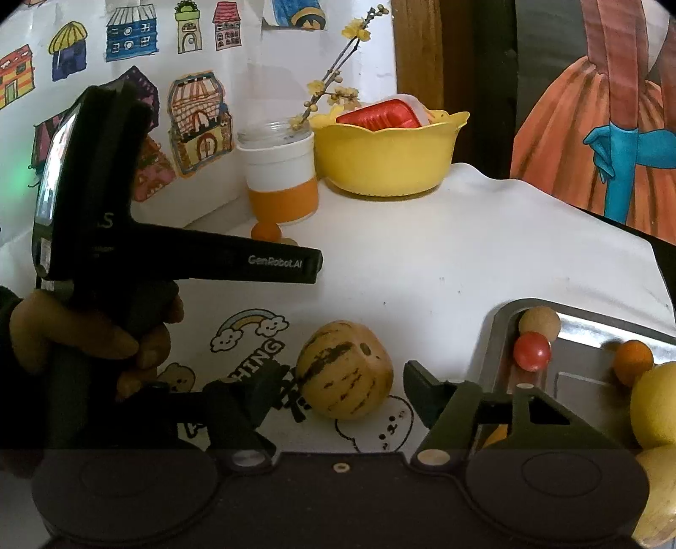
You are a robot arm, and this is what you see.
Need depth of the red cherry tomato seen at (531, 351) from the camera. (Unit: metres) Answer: The camera is 0.163 m from the red cherry tomato seen at (531, 351).
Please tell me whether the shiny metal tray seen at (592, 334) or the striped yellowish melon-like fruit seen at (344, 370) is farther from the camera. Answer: The farther one is the shiny metal tray.
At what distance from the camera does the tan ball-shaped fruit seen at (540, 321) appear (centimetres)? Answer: The tan ball-shaped fruit seen at (540, 321) sits about 17.5 cm away.
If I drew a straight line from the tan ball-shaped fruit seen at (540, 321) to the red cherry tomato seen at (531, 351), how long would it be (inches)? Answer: Around 1.0 in, point to point.
